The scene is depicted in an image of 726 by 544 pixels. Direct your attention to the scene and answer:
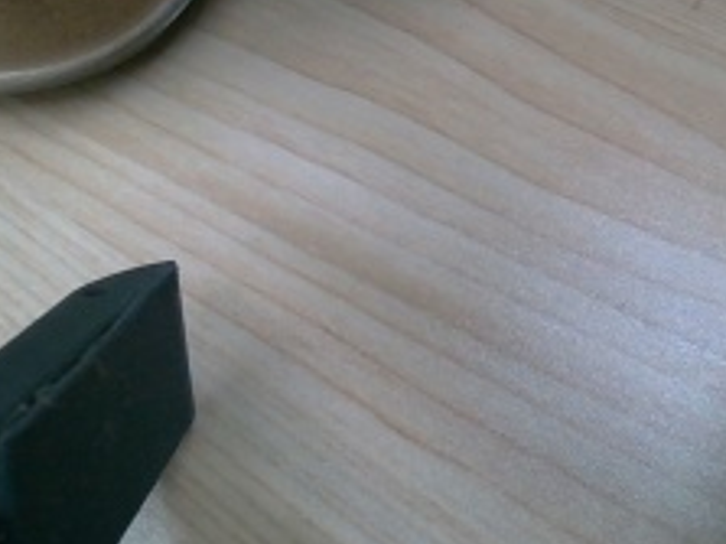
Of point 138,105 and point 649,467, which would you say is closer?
point 649,467

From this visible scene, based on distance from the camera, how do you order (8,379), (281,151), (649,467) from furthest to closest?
(281,151), (649,467), (8,379)

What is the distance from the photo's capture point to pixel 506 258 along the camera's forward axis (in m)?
0.08

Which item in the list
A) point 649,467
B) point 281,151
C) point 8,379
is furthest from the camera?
point 281,151

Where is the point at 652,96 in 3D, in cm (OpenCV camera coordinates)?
(3.9, -2.4, 9.1)

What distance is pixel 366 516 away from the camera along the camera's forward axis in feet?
0.24

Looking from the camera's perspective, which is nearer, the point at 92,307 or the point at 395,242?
the point at 92,307

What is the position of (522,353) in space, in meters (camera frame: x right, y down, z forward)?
(0.018, 0.009, 0.078)

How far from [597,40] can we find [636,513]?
63mm

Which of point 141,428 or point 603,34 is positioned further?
point 603,34

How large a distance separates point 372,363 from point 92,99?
54 millimetres

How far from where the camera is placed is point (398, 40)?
99 millimetres

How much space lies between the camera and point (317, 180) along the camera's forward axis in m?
0.09

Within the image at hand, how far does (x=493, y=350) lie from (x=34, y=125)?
6.7 cm

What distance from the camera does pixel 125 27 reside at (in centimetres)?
9.1

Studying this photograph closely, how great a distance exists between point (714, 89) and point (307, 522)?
74 mm

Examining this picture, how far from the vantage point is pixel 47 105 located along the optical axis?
0.10m

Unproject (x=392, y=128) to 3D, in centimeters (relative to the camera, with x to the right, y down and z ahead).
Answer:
(0.4, -1.9, 9.2)

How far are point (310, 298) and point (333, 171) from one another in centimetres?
1.7

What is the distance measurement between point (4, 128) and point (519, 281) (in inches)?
2.76

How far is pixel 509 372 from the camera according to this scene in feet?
0.25

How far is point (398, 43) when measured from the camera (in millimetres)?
98

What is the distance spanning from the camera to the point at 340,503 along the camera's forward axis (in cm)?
7.3
